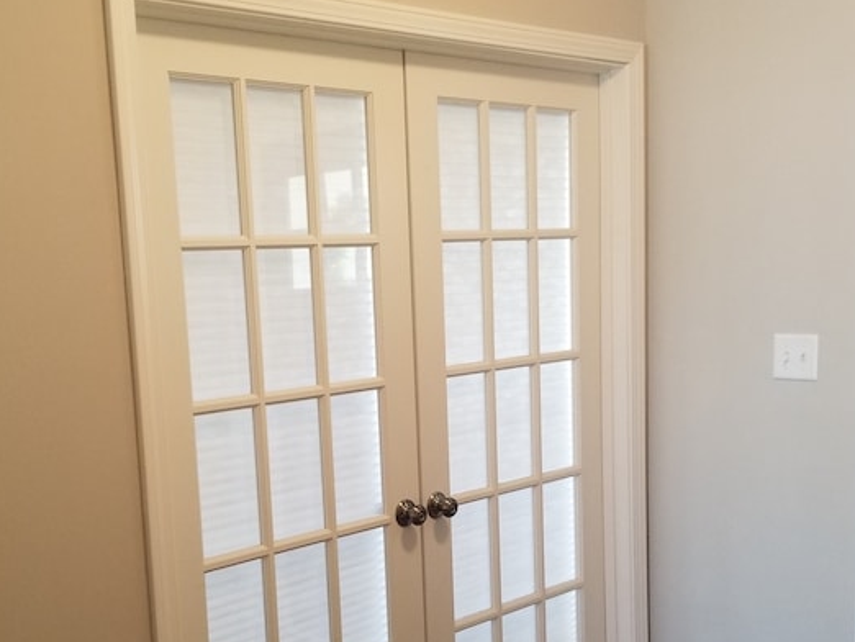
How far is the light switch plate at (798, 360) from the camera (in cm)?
282.8
